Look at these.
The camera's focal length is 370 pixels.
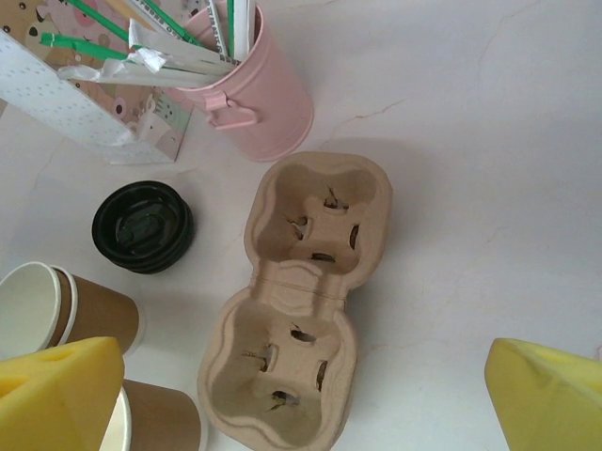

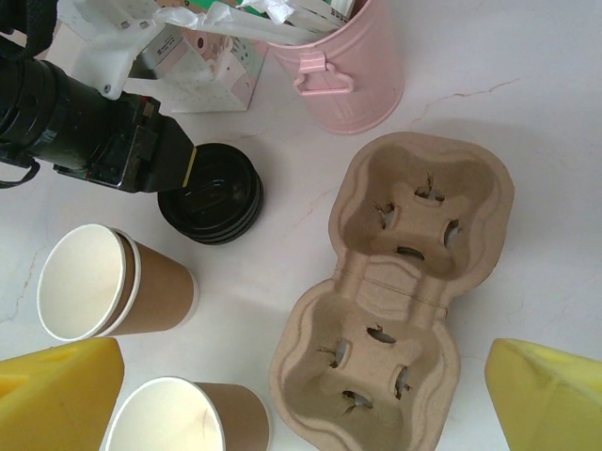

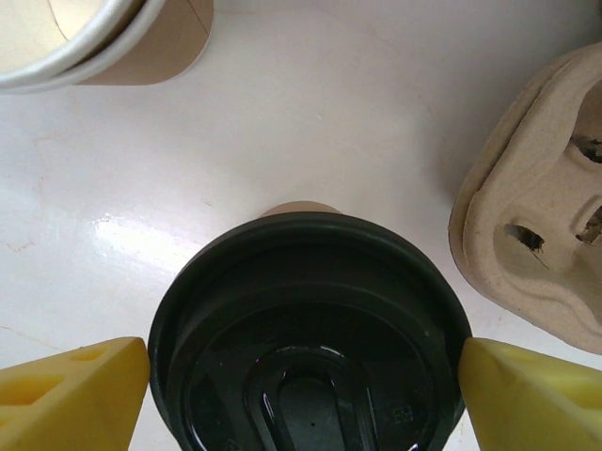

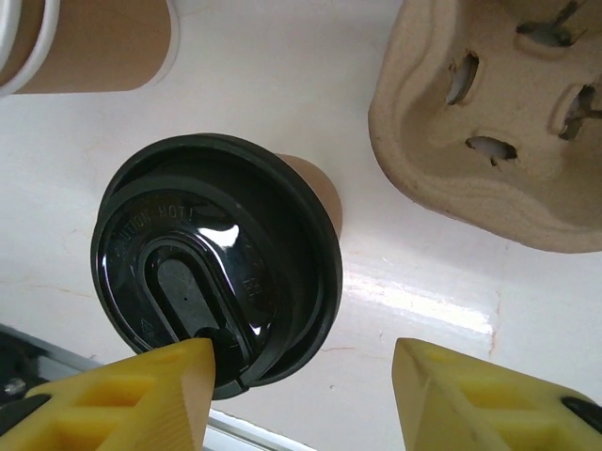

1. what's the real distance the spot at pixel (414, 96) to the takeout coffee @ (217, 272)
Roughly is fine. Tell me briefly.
Roughly 9 centimetres.
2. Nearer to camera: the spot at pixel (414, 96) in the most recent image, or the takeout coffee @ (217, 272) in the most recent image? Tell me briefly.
The takeout coffee @ (217, 272) in the most recent image.
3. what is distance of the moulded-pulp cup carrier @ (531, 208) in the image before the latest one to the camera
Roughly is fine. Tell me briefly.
Approximately 17 centimetres.
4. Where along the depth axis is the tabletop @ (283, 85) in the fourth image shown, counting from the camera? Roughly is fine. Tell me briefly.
Depth: 20 centimetres.
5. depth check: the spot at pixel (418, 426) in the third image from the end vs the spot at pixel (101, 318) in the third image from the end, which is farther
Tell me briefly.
Looks like the spot at pixel (101, 318) in the third image from the end.
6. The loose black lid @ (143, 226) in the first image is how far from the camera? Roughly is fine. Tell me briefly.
38 centimetres, roughly.
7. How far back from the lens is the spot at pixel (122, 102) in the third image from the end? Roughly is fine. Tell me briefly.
24 centimetres.
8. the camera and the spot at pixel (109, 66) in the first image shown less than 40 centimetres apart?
Yes
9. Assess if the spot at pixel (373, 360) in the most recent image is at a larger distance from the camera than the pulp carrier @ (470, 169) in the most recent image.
Yes
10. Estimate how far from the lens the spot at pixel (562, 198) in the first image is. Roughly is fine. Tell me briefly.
That's 26 centimetres.
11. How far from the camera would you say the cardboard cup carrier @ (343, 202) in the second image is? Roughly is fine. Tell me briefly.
Its depth is about 26 centimetres.
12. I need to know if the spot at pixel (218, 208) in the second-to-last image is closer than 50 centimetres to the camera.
Yes
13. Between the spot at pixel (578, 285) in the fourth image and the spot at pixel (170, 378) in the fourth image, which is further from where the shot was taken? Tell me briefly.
The spot at pixel (578, 285) in the fourth image is more distant.
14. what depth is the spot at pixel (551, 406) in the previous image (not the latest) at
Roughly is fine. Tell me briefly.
The depth is 6 centimetres.
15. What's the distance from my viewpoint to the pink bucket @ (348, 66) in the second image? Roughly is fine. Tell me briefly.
26 centimetres, roughly.
